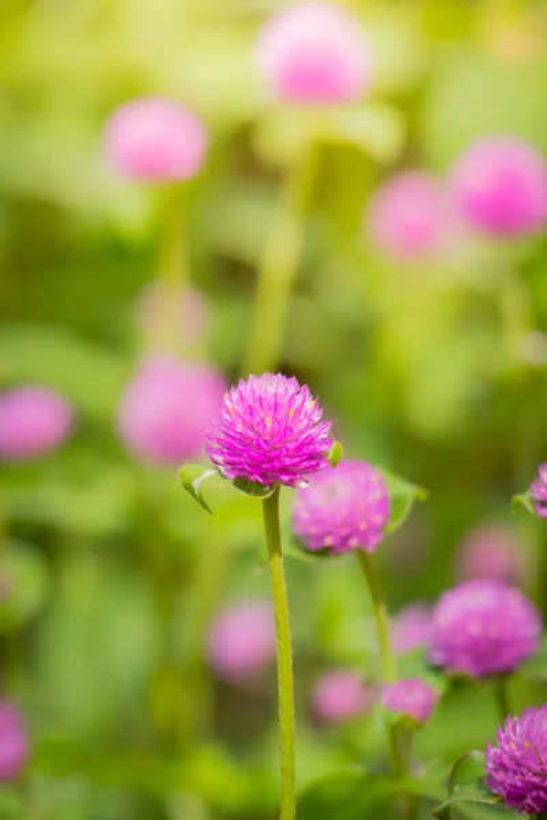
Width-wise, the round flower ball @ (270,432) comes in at 0.022 m.
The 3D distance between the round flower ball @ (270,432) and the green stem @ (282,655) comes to 0.042 m.
